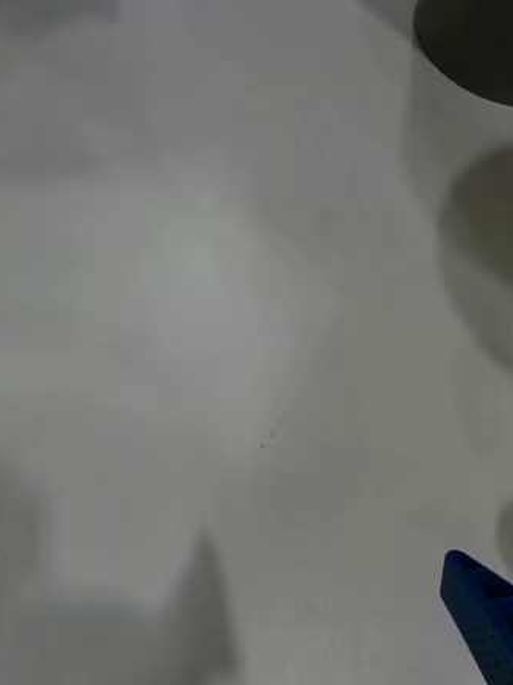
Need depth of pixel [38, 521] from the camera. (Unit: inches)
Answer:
11.9
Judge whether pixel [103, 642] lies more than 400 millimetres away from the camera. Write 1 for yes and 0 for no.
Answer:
0
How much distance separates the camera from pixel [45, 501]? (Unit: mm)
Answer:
307
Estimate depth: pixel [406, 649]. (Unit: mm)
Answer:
311
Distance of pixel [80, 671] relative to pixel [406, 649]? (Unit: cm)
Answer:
16.7
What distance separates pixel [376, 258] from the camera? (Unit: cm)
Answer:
42.1
